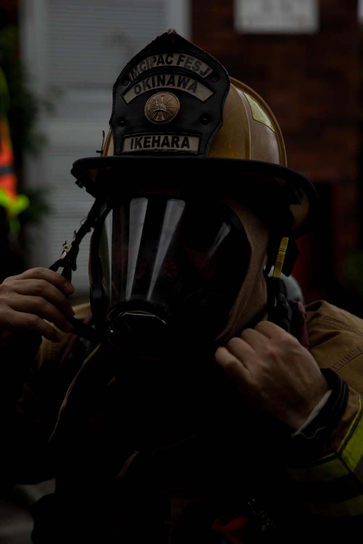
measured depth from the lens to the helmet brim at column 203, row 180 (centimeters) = 99.8
